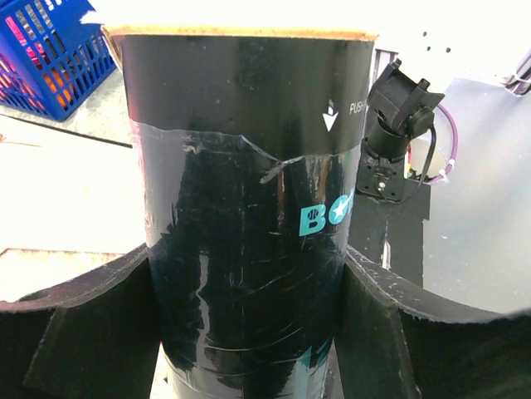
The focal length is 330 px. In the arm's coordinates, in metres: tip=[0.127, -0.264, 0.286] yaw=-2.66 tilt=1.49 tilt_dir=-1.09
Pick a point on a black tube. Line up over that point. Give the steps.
Black tube: at (250, 178)
Going straight down, the gripper lands at: (251, 350)
Error right in the picture ~ 0.001 m
Error up in the picture ~ -0.026 m, ignoring height (the point only appears above the landing spot because of the viewpoint)
Picture right, in the arm's axes = (cos(yaw), sin(yaw)) = (cos(-2.66), sin(-2.66)) = (-0.886, -0.463)
Picture up, in the arm's axes = (-sin(yaw), cos(yaw)) = (0.463, -0.886)
Move = error right * picture right + error up * picture up = 0.001 * (-0.886, -0.463) + (-0.026) * (0.463, -0.886) = (-0.013, 0.023) m
Target = tip + move = (0.127, -0.264) + (-0.013, 0.023) = (0.114, -0.241) m
Length of the move = sqrt((-0.013)**2 + 0.023**2) = 0.026 m
Lined up already (within 0.02 m)? 0.026 >= 0.02, so no
